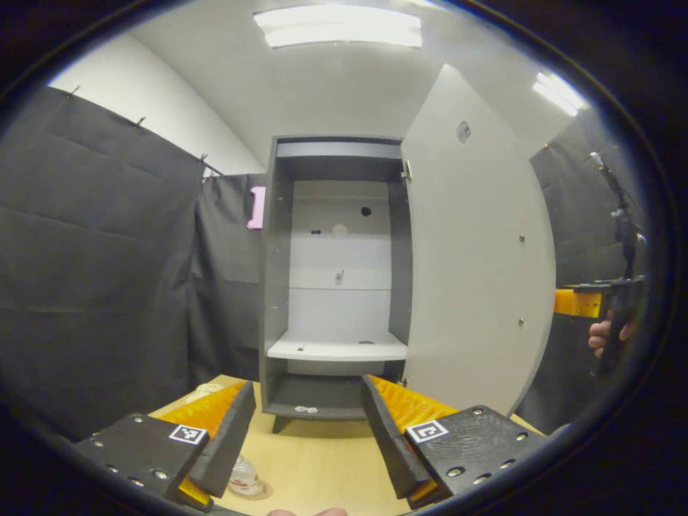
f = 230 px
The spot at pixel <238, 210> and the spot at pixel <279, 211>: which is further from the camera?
The spot at pixel <238, 210>.
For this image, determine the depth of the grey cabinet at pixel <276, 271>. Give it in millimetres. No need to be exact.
About 626 millimetres.
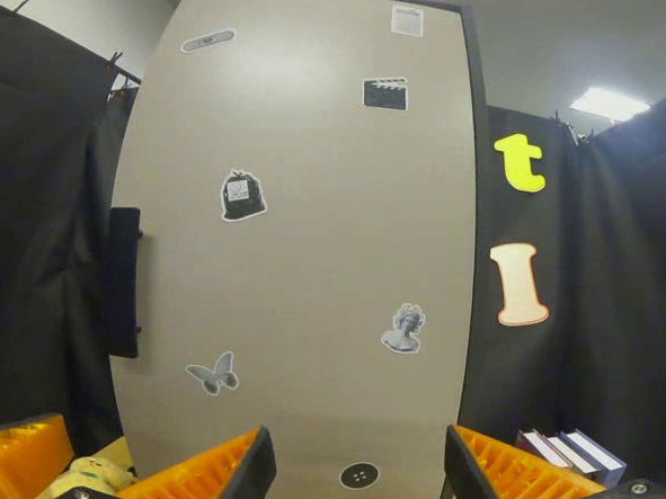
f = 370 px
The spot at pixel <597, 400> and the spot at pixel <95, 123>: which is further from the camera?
The spot at pixel <95, 123>.
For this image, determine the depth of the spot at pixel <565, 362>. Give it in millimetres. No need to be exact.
About 882 millimetres.
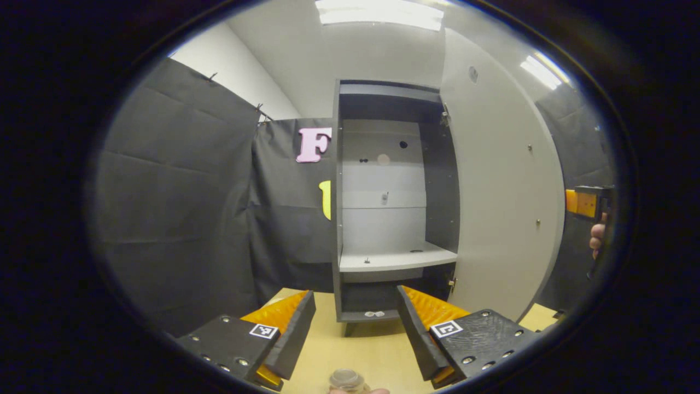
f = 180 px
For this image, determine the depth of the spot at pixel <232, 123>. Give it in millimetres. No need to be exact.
About 934 millimetres.
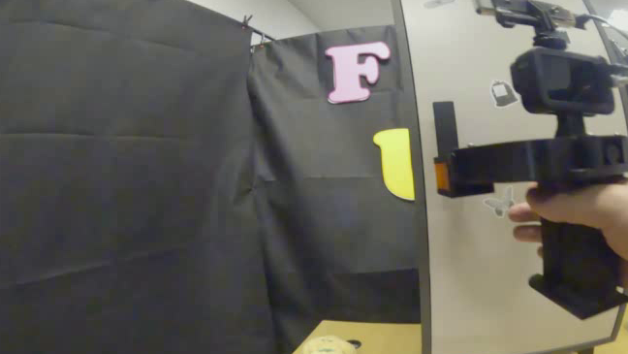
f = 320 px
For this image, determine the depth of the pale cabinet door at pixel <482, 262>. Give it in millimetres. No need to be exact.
About 406 millimetres.
